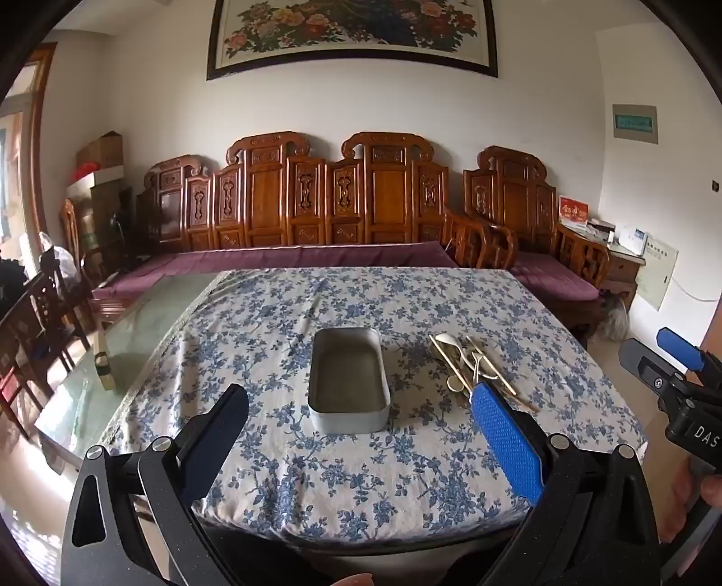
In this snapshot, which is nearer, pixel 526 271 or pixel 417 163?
pixel 526 271

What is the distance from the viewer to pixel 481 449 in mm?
354

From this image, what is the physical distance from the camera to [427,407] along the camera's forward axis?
1.433ft

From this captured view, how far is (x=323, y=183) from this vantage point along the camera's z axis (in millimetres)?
1439

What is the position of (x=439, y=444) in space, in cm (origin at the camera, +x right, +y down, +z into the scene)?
(11.9, 20.8, 37.0)

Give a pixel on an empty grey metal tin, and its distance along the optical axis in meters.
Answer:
(348, 381), 0.489 meters

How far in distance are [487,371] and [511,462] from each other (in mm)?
480

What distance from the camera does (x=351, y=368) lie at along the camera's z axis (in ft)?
1.695

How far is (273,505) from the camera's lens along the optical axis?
280mm

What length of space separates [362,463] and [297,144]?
1564mm

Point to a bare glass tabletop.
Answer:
(135, 325)

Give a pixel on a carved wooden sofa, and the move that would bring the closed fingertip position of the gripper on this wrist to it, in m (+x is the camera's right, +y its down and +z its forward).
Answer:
(315, 216), offset (-0.252, -0.542, 1.358)

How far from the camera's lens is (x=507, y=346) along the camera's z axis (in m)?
0.569

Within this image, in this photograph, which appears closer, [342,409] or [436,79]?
[342,409]

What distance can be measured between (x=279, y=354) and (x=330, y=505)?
0.334 meters

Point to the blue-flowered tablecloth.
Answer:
(315, 478)

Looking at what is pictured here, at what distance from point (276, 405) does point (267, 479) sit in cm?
14.3

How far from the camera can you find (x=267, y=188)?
4.712 ft

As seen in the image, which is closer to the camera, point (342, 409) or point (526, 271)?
point (342, 409)

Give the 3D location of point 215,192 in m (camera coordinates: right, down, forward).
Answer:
(-0.891, -0.702, 1.435)

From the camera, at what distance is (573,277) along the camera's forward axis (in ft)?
3.787
